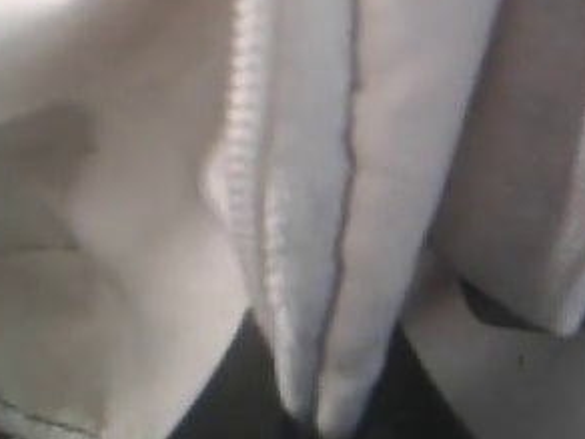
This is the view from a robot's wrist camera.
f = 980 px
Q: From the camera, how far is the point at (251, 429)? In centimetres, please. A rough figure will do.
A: 9cm
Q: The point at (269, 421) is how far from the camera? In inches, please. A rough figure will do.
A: 4in
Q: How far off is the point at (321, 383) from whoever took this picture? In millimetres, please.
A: 99mm
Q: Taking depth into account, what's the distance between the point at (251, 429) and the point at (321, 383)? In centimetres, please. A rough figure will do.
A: 1cm
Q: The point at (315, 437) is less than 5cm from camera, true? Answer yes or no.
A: no
